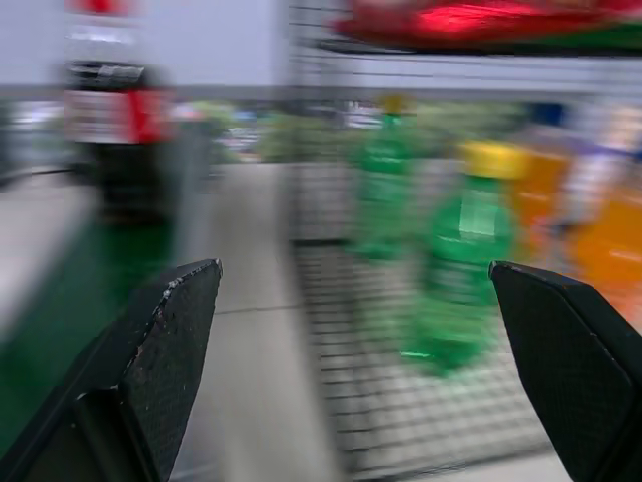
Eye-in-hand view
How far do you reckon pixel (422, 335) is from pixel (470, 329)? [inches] 1.2 inches
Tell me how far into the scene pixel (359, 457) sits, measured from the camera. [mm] 213 millimetres
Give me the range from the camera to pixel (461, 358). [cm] 27.1 centimetres
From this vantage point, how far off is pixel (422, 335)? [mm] 268 millimetres
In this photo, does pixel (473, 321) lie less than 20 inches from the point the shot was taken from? yep
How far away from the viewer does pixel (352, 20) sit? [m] 0.221 metres
